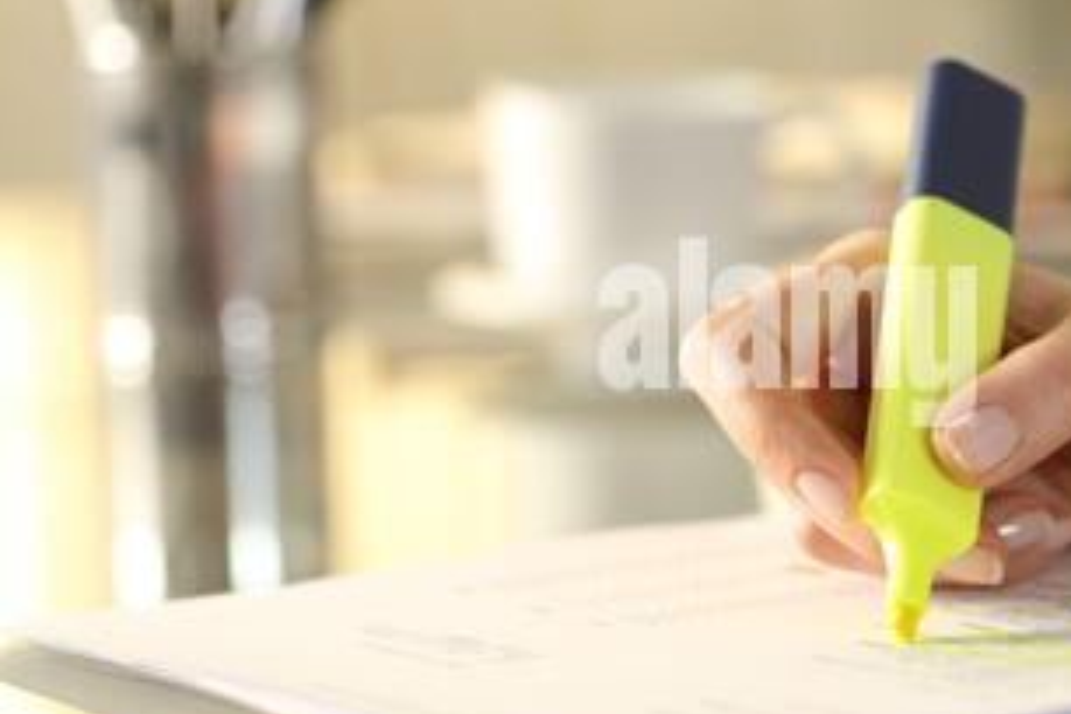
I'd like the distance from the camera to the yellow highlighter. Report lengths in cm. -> 87.8
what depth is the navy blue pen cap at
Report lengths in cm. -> 87.8
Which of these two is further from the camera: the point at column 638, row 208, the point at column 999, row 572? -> point at column 638, row 208
